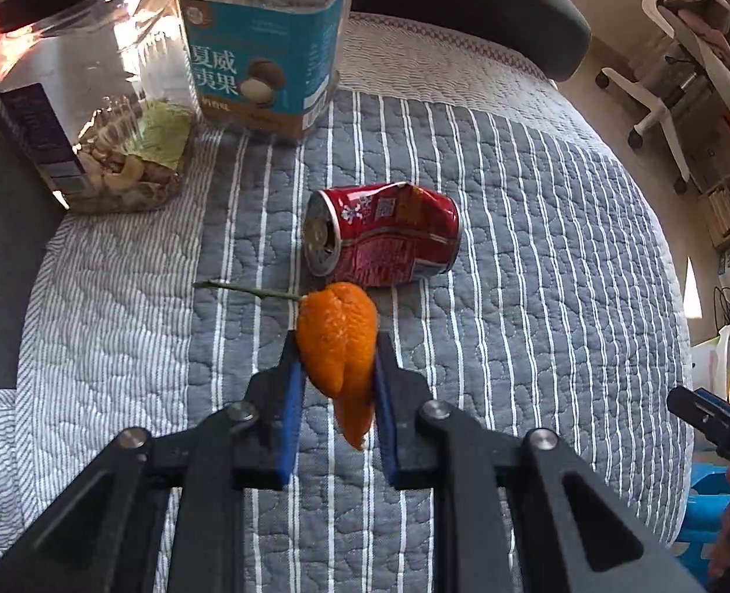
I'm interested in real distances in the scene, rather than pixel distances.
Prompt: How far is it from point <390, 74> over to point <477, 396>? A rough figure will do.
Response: About 11 inches.

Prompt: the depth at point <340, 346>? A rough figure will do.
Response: About 4 inches.

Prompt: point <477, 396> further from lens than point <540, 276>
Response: No.

